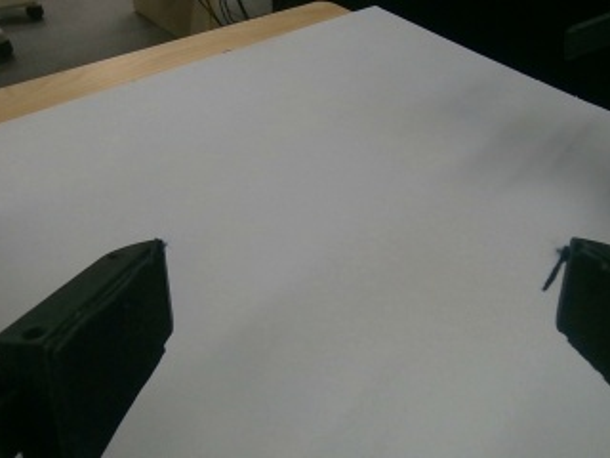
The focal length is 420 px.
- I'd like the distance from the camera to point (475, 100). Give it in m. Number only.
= 0.465
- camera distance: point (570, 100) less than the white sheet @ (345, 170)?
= Nope.
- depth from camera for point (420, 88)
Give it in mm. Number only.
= 471
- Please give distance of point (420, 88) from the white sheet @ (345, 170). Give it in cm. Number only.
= 18.4
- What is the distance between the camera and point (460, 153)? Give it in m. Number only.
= 0.393
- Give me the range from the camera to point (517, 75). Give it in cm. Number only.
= 51.6
